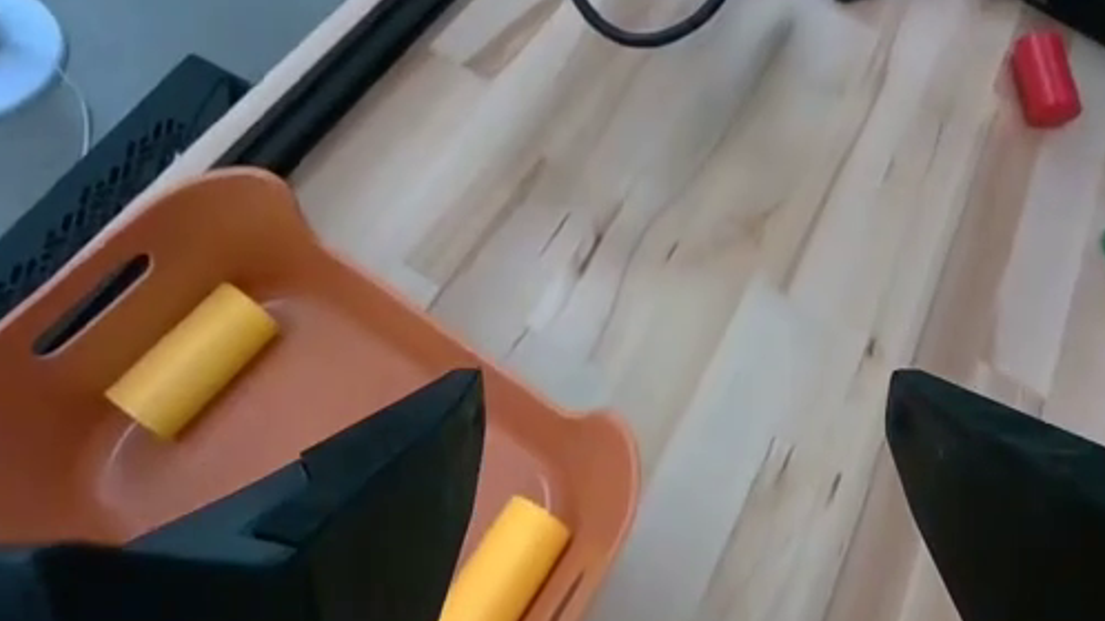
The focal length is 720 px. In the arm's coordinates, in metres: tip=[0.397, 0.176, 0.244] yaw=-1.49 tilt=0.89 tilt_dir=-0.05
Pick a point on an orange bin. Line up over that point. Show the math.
Orange bin: pixel (38, 469)
Where the gripper would land: (580, 569)
Offset right in the image ≈ -0.192 m
Offset up in the image ≈ 0.031 m
Image right, in the arm's axes = (cos(yaw), sin(yaw)) = (cos(-1.49), sin(-1.49)) = (0.081, -0.997)
Image up, in the arm's axes = (-sin(yaw), cos(yaw)) = (0.997, 0.081)
Move = offset right × image right + offset up × image up = -0.192 × (0.081, -0.997) + 0.031 × (0.997, 0.081) = (0.015, 0.194) m
New position = tip + move = (0.397, 0.176) + (0.015, 0.194) = (0.412, 0.370) m
Distance to move = √(0.015² + 0.194²) = 0.195 m
Lined up already (within 0.02 m)? 0.195 ≥ 0.02, so no
